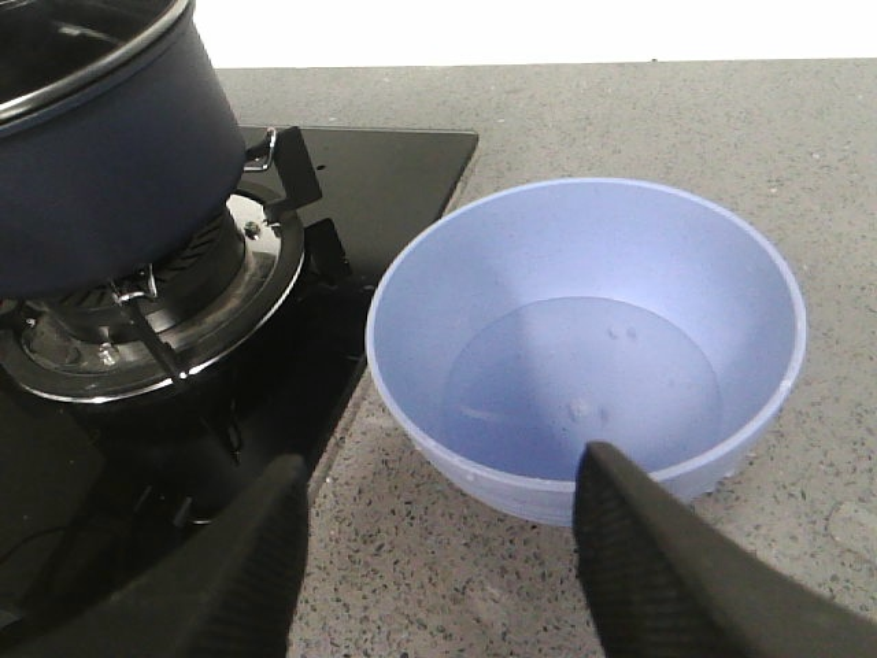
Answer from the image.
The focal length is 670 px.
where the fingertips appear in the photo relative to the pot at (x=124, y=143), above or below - below
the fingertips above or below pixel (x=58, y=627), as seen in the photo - above
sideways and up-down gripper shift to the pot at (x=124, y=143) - left by 126 mm and up by 40 mm
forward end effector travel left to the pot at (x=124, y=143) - 181 mm
